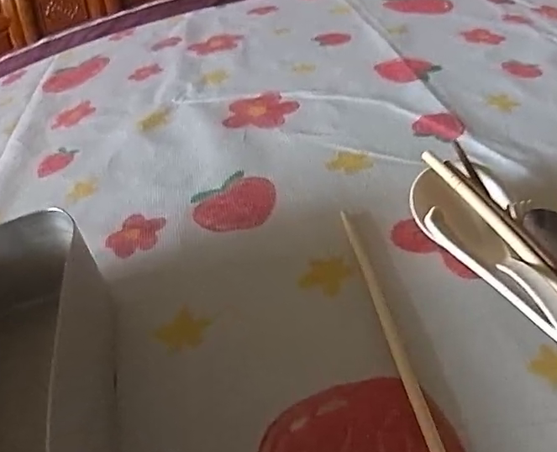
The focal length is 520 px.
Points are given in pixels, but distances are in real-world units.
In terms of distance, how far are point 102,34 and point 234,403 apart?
40.16 inches

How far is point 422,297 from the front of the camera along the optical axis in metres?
0.227

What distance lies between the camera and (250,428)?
193mm

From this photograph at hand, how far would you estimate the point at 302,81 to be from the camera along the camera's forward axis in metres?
0.408

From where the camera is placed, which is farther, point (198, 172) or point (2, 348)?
point (198, 172)

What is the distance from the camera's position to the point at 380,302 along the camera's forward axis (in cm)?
22.8

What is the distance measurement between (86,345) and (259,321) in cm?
7.9

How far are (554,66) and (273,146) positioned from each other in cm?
26.5

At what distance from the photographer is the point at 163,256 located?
27.6cm

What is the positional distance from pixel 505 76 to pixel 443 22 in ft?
0.454

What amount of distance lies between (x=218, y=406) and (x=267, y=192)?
137 millimetres

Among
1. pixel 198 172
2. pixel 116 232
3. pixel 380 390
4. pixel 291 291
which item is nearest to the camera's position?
pixel 380 390

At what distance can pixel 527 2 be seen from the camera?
0.552 m

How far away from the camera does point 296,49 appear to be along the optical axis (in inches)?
18.34

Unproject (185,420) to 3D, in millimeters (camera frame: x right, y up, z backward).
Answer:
(-41, -77, -200)

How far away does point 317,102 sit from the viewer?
0.377m

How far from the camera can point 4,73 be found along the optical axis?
1.003m

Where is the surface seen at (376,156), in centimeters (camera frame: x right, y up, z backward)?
(5.9, 4.4, -31.5)

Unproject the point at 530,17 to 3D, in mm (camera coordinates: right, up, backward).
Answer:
(264, 252, -506)

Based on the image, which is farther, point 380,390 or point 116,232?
point 116,232

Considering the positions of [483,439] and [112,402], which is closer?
[483,439]

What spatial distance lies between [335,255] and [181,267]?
8.0 cm

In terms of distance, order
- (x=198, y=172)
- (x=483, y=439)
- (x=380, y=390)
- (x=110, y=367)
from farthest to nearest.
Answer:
(x=198, y=172)
(x=110, y=367)
(x=380, y=390)
(x=483, y=439)
